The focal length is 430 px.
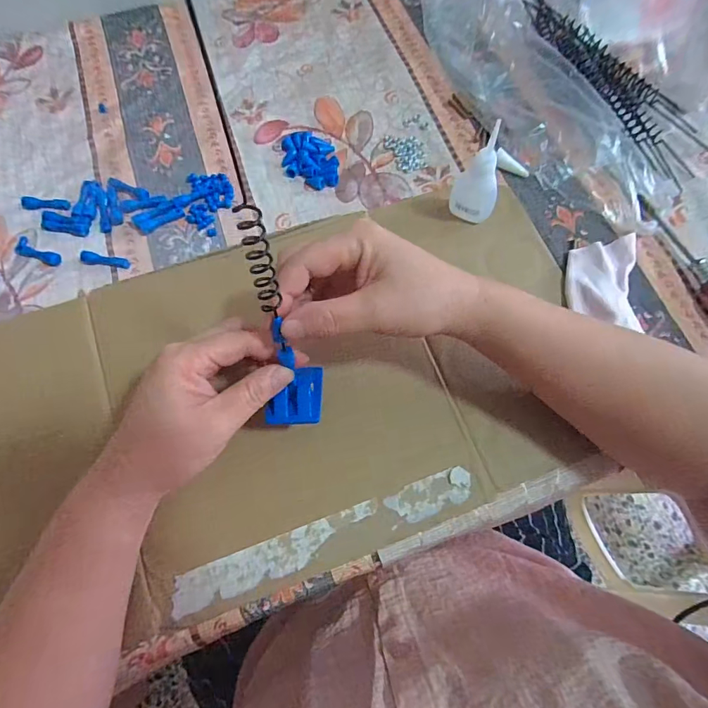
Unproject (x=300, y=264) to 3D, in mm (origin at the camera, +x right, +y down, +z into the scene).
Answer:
(-29, -48, 229)

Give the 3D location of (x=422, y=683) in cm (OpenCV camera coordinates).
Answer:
(3.8, 18.0, 23.3)

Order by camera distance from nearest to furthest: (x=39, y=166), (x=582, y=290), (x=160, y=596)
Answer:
(x=160, y=596), (x=582, y=290), (x=39, y=166)

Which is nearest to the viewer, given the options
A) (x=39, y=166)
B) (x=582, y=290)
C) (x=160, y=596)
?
(x=160, y=596)

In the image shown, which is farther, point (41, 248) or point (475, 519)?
point (41, 248)

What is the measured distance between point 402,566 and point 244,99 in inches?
17.77

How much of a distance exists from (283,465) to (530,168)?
0.334 meters

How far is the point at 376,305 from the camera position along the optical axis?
0.229 m

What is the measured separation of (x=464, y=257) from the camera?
354 mm

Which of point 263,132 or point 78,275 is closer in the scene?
point 78,275

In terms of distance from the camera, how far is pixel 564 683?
20.9 centimetres

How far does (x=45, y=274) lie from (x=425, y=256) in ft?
1.022

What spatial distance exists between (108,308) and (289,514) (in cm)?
21.6

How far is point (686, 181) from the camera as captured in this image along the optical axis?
0.375 m

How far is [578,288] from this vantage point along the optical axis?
333 millimetres

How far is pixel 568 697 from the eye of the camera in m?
0.202

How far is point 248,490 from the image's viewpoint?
0.336 metres

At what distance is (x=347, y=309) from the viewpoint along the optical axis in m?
0.228

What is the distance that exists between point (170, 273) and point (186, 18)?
0.320 metres

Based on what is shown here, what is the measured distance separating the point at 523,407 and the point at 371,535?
140 mm

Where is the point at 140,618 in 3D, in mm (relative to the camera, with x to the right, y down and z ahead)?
(-134, 166, 267)

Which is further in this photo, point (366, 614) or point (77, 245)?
point (77, 245)

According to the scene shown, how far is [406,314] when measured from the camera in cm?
23.0
